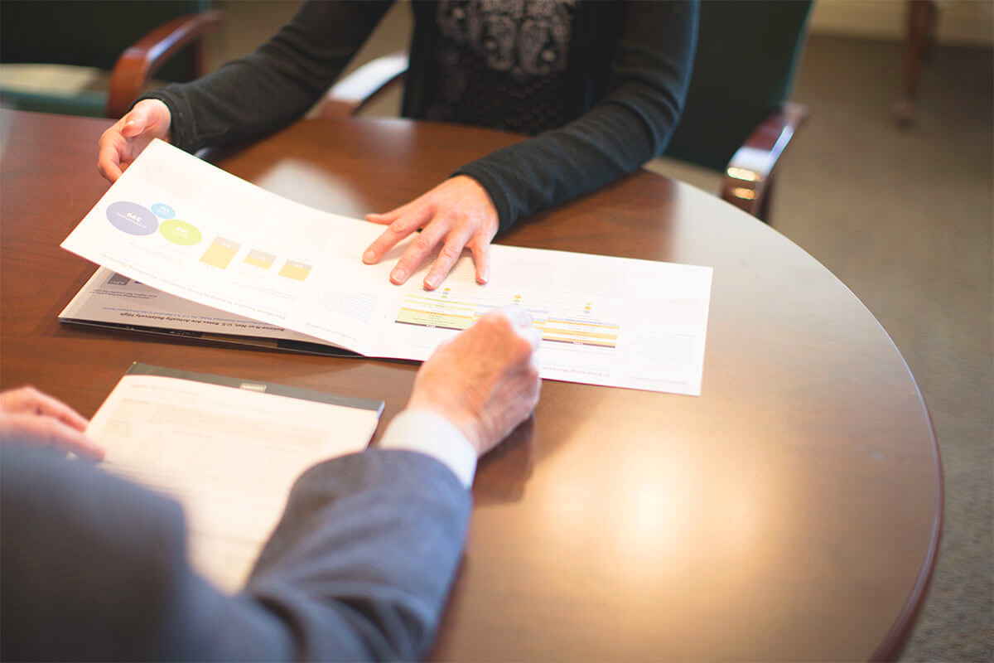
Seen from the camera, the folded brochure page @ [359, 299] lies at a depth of 100.4 centimetres.
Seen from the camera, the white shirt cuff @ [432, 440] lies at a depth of 82.0 centimetres.
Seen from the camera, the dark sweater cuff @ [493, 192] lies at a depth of 110.0 centimetres.
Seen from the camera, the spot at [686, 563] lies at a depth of 79.4 centimetres.
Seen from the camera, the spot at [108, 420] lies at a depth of 87.1 centimetres.
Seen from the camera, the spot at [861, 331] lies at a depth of 99.2 centimetres.
